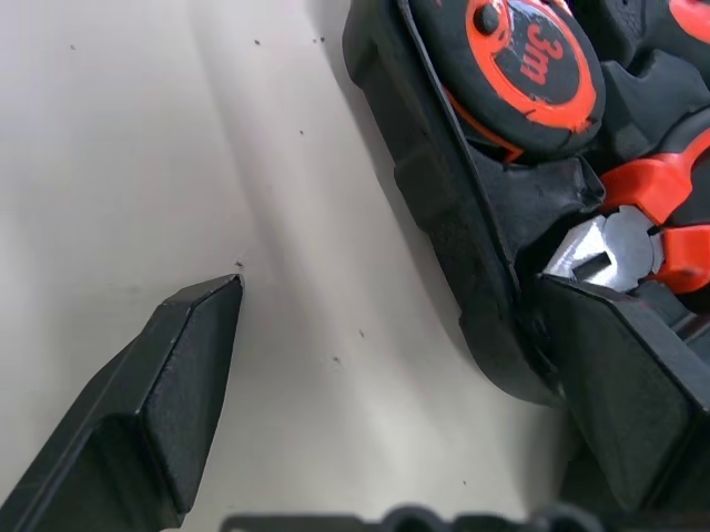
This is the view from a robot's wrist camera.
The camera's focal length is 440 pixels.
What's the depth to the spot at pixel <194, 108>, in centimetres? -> 10.5 centimetres.
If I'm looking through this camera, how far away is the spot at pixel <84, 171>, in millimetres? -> 93 millimetres.
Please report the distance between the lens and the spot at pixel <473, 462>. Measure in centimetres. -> 11.4 centimetres.
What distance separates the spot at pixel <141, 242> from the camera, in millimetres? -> 94 millimetres.
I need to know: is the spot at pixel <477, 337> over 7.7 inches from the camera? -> No.
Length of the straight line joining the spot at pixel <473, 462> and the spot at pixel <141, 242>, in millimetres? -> 98 millimetres.
